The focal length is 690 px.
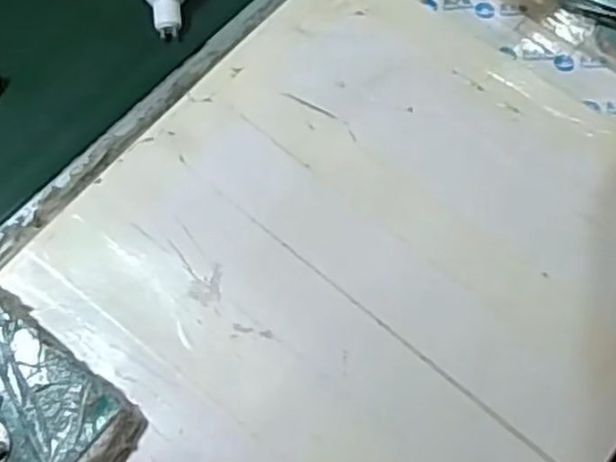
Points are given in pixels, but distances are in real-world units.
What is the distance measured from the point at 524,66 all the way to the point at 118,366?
39.5 cm

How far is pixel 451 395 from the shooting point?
46.4cm

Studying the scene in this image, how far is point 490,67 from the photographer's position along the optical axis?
573 mm

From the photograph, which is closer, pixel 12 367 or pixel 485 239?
pixel 12 367

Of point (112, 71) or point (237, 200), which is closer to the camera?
point (237, 200)

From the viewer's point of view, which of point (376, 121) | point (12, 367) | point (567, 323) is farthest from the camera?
point (376, 121)

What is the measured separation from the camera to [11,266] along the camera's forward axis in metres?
0.49

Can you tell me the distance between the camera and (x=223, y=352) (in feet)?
1.54

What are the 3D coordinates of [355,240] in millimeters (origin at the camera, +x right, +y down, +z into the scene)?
(34, 8, 505)

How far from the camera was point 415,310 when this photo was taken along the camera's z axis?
1.592 feet

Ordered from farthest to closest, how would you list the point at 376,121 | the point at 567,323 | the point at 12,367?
1. the point at 376,121
2. the point at 567,323
3. the point at 12,367

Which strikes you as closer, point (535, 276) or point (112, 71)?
point (535, 276)

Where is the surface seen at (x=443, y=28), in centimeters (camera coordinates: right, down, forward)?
(11.4, -16.9, 58.9)

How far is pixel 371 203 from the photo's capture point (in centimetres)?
52.0

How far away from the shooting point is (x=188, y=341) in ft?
1.55

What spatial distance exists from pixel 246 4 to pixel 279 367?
314 mm

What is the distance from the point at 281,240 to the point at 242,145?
0.08 m

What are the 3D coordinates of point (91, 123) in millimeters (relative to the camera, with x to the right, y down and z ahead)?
(-170, -83, 544)

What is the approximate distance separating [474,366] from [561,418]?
0.211 ft

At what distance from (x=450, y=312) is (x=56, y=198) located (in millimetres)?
297

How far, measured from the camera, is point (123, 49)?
1.886 feet

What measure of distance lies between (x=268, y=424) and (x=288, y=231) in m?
0.14

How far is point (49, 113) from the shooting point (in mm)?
550
